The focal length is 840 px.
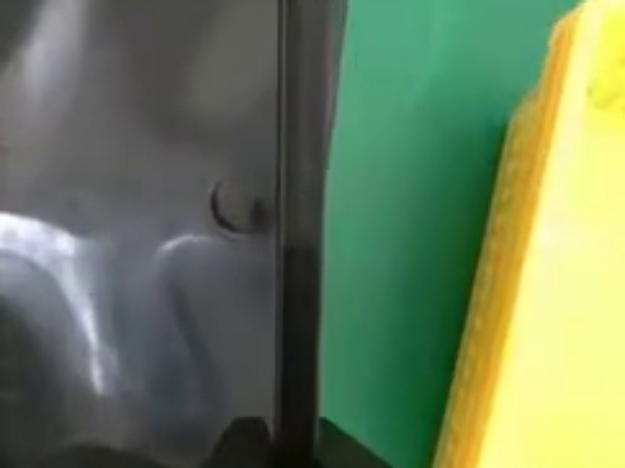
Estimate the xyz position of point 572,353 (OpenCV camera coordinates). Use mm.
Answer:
(75, 36, 256)

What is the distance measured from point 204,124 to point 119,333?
4.6 cm

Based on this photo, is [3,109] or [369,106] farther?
[369,106]

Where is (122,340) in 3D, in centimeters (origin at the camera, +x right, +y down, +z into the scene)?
(-3.9, 2.2, 16.7)

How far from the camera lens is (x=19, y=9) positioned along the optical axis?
0.534 ft

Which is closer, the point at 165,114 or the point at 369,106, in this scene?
the point at 165,114

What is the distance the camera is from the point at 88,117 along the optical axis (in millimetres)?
164

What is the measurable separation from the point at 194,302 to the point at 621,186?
149 millimetres

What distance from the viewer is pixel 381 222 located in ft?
0.833

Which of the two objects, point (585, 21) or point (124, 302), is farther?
point (585, 21)

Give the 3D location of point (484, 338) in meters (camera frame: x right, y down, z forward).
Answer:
(0.043, 0.027, 0.218)

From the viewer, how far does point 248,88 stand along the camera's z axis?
0.510 feet

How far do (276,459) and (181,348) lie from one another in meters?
0.077

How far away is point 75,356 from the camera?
0.169 metres

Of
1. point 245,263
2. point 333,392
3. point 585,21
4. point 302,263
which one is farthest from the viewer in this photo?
point 333,392

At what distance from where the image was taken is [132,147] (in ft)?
0.534

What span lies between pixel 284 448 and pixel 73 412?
92 mm

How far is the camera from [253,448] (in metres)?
0.092

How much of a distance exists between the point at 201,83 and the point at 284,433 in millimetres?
84

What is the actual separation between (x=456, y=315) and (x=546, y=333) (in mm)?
26

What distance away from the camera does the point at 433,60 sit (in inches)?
10.08

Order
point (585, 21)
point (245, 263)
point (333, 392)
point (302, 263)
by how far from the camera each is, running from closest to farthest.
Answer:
point (302, 263) → point (245, 263) → point (585, 21) → point (333, 392)

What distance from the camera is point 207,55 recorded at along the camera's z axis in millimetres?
156
